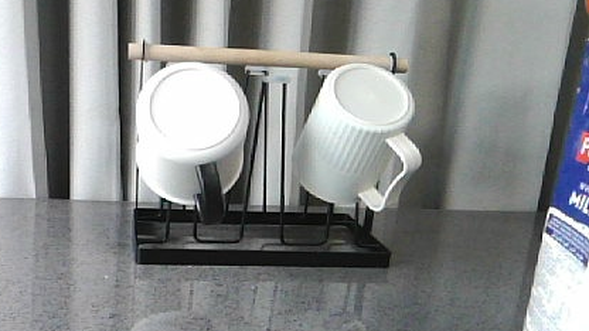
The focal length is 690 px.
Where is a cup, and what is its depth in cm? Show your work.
Pixel: (351, 137)
Opposite edges: (335, 204), (393, 76)
Size in the image = sqrt((393 - 335)^2 + (204 - 76)^2) = 141 px
True size: about 11.7 cm
Distance from the camera = focal length * true size / size in the image = 690 * 11.7 / 141 = 57.3 cm
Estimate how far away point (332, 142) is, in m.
0.566
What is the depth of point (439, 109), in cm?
83.0
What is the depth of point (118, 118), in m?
0.753
